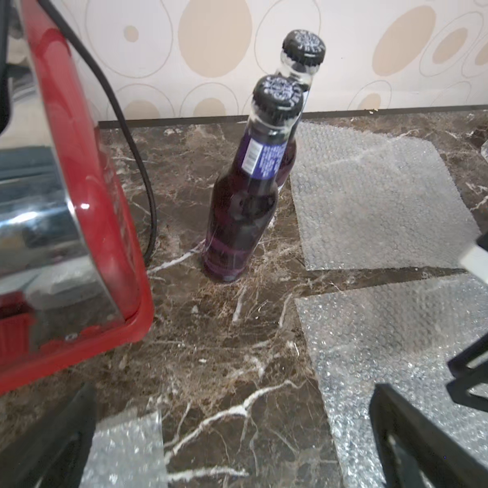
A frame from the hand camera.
Going by the photo, to move the purple bottle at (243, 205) to where the bubble wrap at (381, 210) is, would you go right or left?
Answer: right
From where the camera sits, is the bubble wrap at (381, 210) farther or closer than the purple bottle?
Answer: farther
